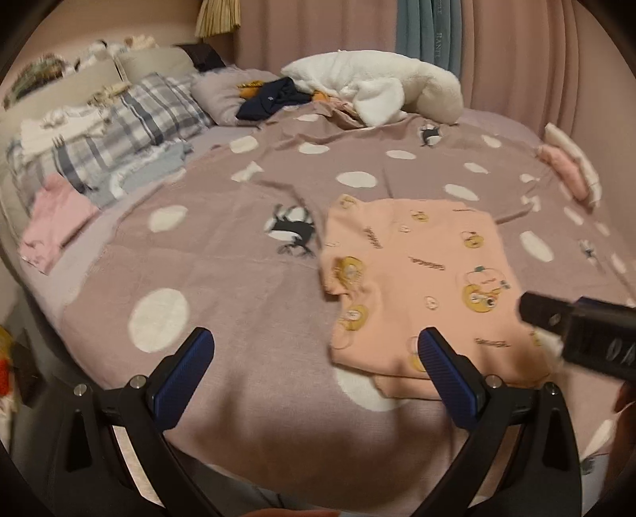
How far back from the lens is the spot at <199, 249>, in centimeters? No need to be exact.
25 centimeters.
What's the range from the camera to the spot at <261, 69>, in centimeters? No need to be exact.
115 centimeters.
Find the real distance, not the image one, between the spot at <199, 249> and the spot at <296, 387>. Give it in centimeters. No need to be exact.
18 centimeters.
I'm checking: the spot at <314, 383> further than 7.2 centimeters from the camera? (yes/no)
Yes.
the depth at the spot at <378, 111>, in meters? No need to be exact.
0.54 meters.
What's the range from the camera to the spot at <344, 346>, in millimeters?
143 millimeters.
